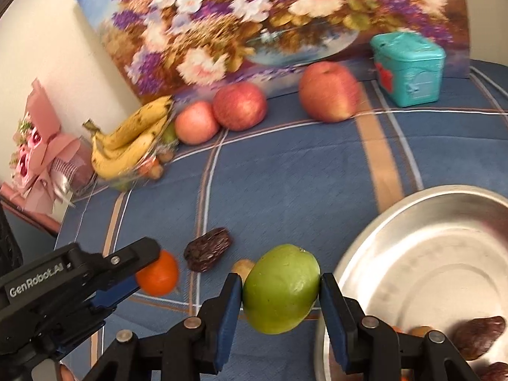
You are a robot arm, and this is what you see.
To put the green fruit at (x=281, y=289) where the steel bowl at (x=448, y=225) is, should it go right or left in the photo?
Right.

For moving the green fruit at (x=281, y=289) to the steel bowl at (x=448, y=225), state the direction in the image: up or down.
Up.

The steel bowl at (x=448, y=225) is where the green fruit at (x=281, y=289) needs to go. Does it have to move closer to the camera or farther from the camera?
Farther.

